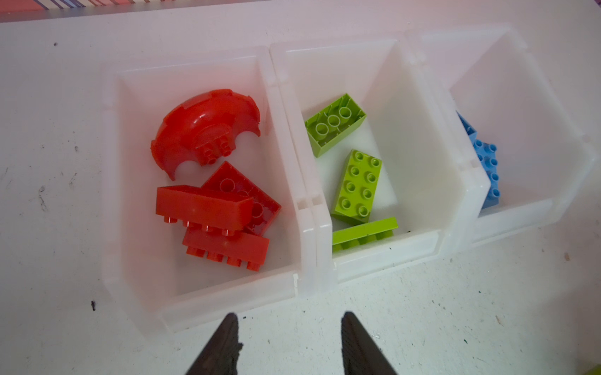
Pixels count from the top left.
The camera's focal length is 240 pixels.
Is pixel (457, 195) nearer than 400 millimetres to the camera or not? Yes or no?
yes
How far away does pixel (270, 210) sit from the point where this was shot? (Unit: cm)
about 20.7 centimetres
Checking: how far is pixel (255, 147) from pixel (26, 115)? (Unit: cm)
about 22.6 centimetres
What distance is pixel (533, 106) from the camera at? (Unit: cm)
about 23.0 centimetres
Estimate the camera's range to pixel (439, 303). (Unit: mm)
about 224 millimetres
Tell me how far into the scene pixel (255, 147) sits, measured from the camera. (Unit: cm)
about 24.4 centimetres
